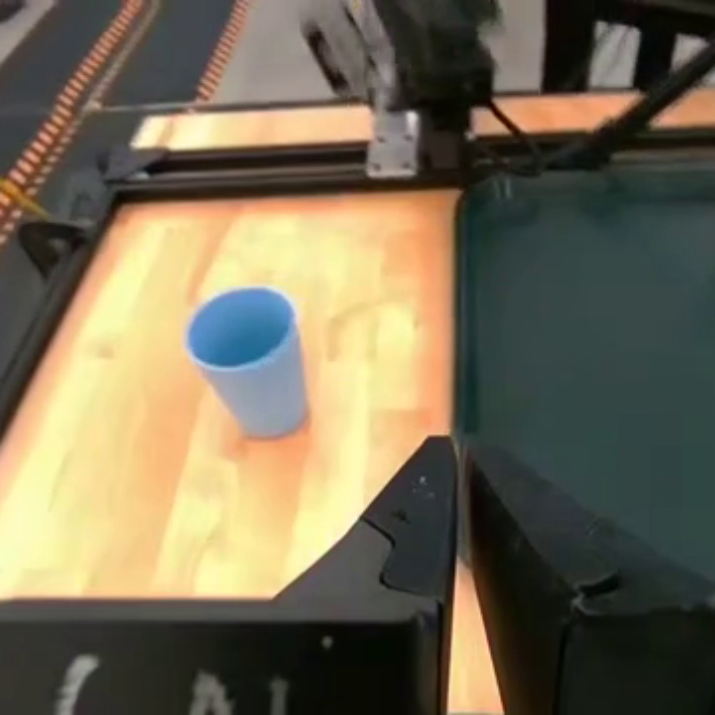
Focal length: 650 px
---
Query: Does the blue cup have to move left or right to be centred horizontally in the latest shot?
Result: Right.
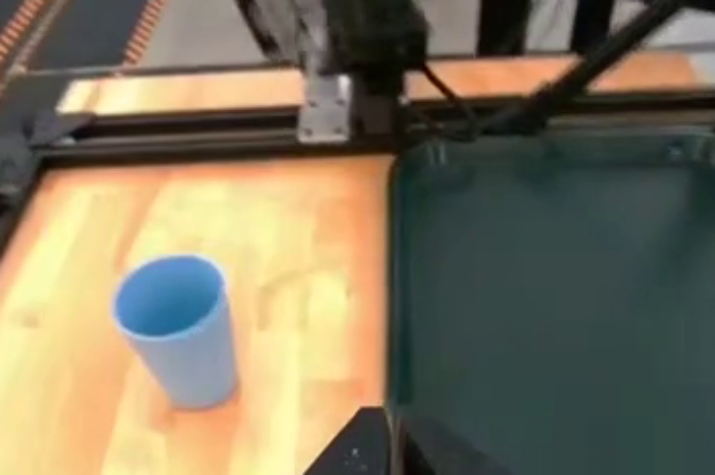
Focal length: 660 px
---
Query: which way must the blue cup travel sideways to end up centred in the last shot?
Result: Right.
